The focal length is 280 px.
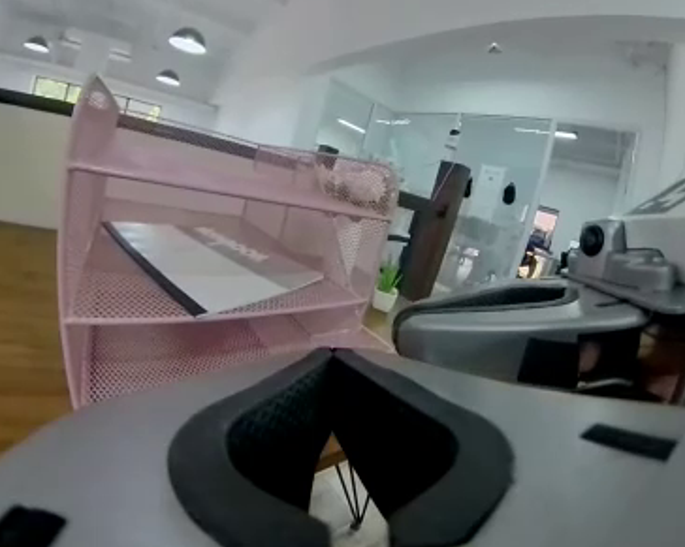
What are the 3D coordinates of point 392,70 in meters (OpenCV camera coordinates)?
(0.722, -2.747, 3.218)

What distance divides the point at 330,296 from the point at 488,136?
147.59 inches

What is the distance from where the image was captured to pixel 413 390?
0.268 feet

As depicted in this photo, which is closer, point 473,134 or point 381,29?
point 381,29

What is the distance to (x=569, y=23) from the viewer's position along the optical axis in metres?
0.924

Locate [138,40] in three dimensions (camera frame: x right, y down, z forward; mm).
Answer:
(-3504, -3758, 3072)

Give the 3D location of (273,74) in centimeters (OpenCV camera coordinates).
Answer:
(-87.1, -248.3, 293.3)

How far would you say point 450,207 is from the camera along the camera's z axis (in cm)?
160.9

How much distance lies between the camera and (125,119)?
0.478m

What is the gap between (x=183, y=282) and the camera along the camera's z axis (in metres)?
0.192

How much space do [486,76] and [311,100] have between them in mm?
2217

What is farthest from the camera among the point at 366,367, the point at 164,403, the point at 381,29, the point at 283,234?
the point at 381,29

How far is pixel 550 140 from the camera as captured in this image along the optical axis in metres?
2.564

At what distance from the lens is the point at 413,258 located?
1623mm

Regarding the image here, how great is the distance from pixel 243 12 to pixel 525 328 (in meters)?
4.913

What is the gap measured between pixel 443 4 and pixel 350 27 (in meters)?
0.997

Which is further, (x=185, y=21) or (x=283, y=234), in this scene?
(x=185, y=21)

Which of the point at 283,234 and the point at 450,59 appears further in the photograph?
the point at 450,59

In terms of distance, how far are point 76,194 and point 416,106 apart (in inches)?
163.51

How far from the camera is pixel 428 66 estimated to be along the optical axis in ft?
9.868

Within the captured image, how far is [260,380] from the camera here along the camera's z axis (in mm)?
86

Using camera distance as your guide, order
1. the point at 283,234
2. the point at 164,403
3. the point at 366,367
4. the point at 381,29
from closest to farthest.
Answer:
the point at 164,403 → the point at 366,367 → the point at 283,234 → the point at 381,29

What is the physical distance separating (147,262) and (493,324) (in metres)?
0.239
